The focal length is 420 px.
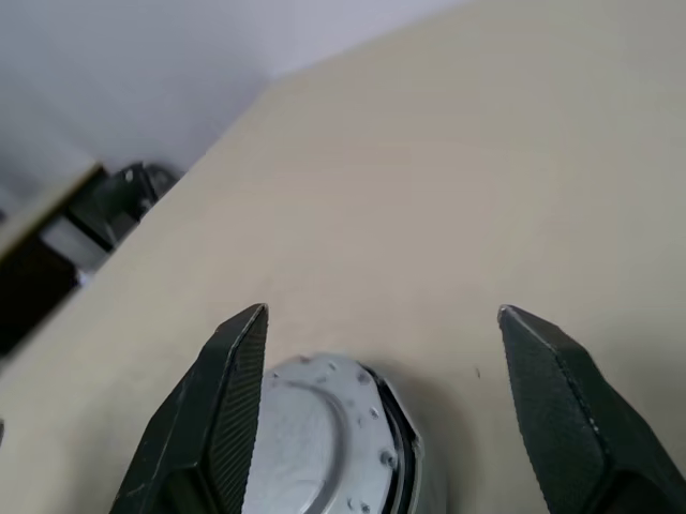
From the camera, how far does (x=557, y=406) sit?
0.07 meters

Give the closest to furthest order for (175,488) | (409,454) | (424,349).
(175,488)
(409,454)
(424,349)

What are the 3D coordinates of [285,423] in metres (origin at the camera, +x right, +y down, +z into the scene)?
(-0.017, 0.057, 0.144)

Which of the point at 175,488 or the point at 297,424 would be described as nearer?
the point at 175,488

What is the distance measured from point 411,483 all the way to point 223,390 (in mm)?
74

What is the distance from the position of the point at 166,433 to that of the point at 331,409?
7.9cm

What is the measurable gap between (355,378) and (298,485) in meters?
0.04

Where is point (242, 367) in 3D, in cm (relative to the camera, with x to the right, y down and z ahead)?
(-1.8, 2.2, 8.2)

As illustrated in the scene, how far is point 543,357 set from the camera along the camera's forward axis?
0.08m

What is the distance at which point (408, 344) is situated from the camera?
18.3 centimetres

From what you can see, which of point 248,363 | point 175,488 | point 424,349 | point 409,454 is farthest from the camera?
point 424,349

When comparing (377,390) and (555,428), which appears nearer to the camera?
(555,428)

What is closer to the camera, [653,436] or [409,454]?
[653,436]

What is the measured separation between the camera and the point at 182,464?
0.201 ft

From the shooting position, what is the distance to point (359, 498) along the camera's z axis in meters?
0.12

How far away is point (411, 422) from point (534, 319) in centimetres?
5.9

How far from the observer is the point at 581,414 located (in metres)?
0.07

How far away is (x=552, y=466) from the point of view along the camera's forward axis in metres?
0.07

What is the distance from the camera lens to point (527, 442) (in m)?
0.08

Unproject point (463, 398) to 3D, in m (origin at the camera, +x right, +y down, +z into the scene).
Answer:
(0.045, 0.051, 0.149)

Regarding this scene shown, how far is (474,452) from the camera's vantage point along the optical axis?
0.13 metres

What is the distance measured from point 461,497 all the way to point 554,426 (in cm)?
6.8
